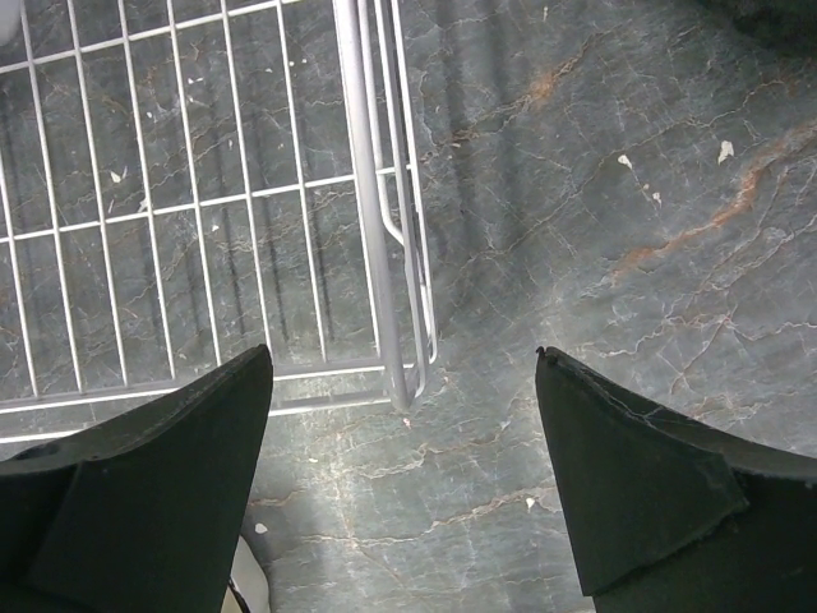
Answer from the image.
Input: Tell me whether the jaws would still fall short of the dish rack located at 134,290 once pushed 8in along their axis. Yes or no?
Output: no
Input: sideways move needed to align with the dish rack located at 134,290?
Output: 16.1cm left
